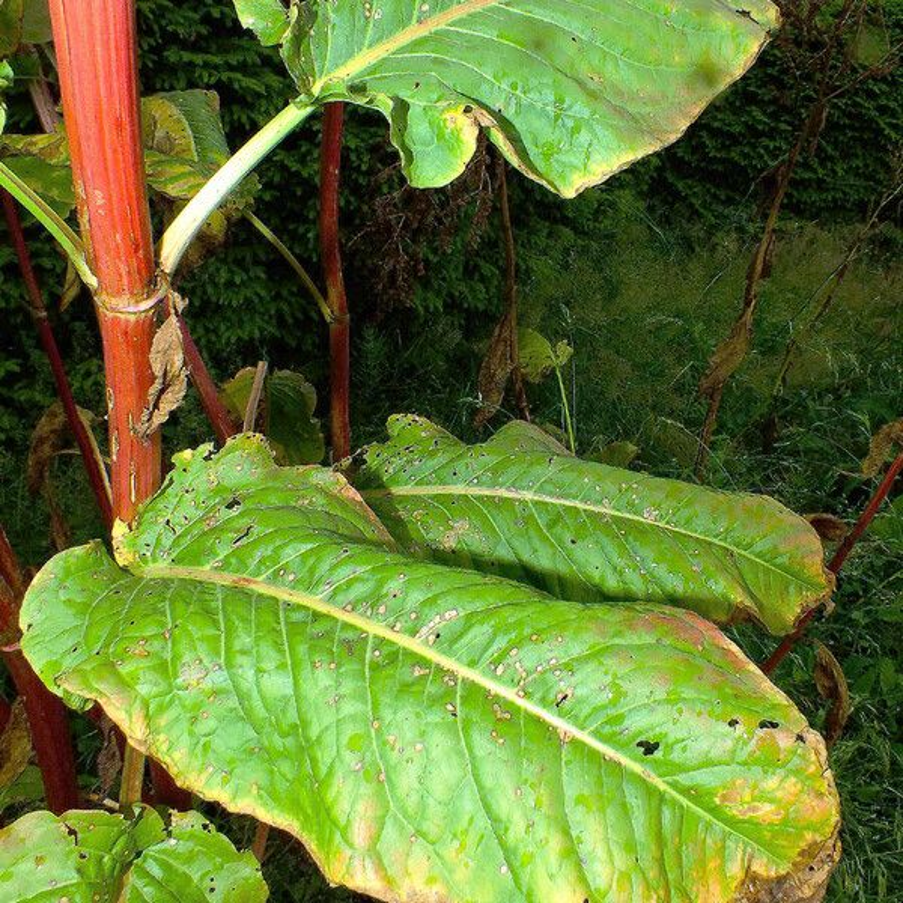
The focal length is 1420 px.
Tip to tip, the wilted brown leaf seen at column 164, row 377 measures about 4cm.
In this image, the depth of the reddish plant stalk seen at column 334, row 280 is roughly 71cm.
